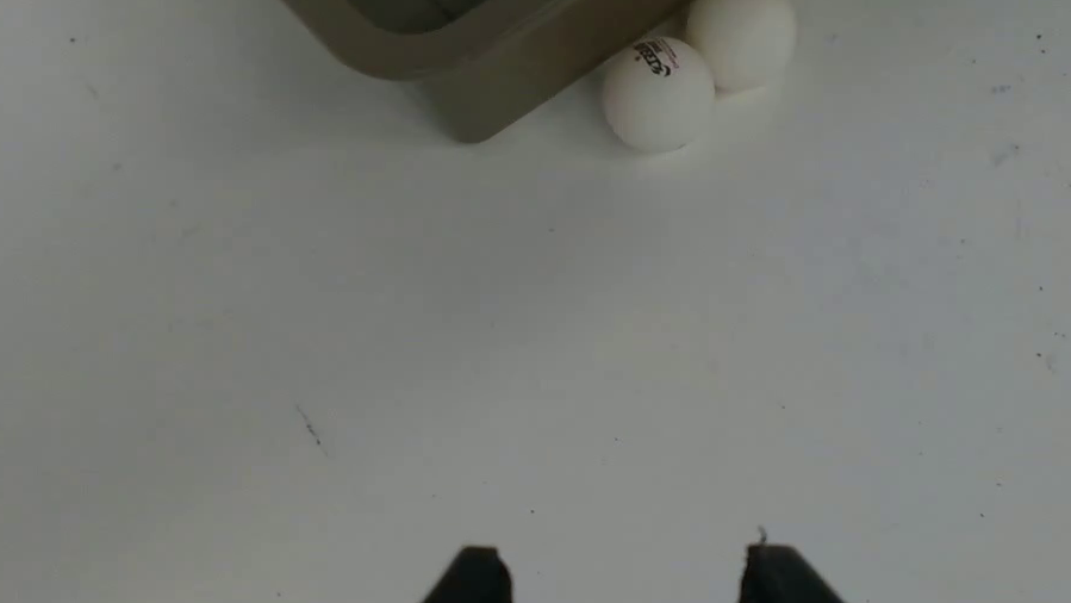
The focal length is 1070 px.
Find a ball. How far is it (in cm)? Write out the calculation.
Location: (740, 28)
Opposite edges: (704, 56), (789, 3)
Size in the image = √((789 − 704)² + (56 − 3)²) = 100 px
Physical size ≈ 3.6 cm
Distance from the camera = focal length × physical size / size in the image = 1070 × 3.6 / 100 = 38.5 cm
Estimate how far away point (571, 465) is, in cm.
35.2
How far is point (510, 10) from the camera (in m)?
0.32
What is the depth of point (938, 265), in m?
0.38
